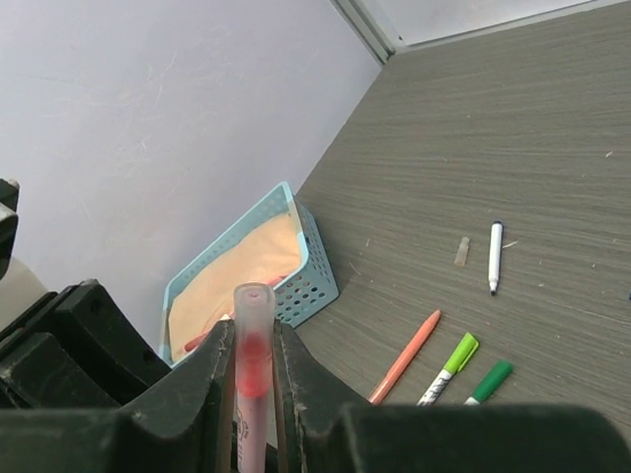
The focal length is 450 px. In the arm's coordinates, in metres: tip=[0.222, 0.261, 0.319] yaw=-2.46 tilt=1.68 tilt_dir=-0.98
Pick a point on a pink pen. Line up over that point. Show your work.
Pink pen: at (252, 297)
Going straight down, the gripper lands at: (251, 327)
Gap right in the image: about 0.009 m
Gap up in the image: about 0.000 m
Image right, in the arm's axes = (cos(yaw), sin(yaw)) = (cos(-2.46), sin(-2.46)) = (-0.777, -0.630)
Image up, in the arm's axes = (-sin(yaw), cos(yaw)) = (0.630, -0.777)
Move = gap right * image right + gap up * image up = 0.009 * (-0.777, -0.630) + 0.000 * (0.630, -0.777) = (-0.007, -0.006) m
New position = tip + move = (0.222, 0.261) + (-0.007, -0.006) = (0.215, 0.255) m
Distance to move = sqrt((-0.007)^2 + (-0.006)^2) = 0.009 m
Lined up to begin with (within 0.02 m)? 0.009 < 0.02, so yes
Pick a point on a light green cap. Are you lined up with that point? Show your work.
Light green cap: at (468, 343)
Going straight down, the gripper lands at: (251, 327)
Gap right in the image: about 0.001 m
Gap up in the image: about 0.166 m (measured parallel to the ground, though from here the point appears below the landing spot)
Image right, in the arm's axes = (cos(yaw), sin(yaw)) = (cos(-2.46), sin(-2.46)) = (-0.777, -0.630)
Image up, in the arm's axes = (-sin(yaw), cos(yaw)) = (0.630, -0.777)
Move = gap right * image right + gap up * image up = 0.001 * (-0.777, -0.630) + 0.166 * (0.630, -0.777) = (0.104, -0.130) m
New position = tip + move = (0.222, 0.261) + (0.104, -0.130) = (0.326, 0.131) m
Distance to move = sqrt(0.104^2 + (-0.130)^2) = 0.166 m
Lined up (within 0.02 m)? 0.166 >= 0.02, so no
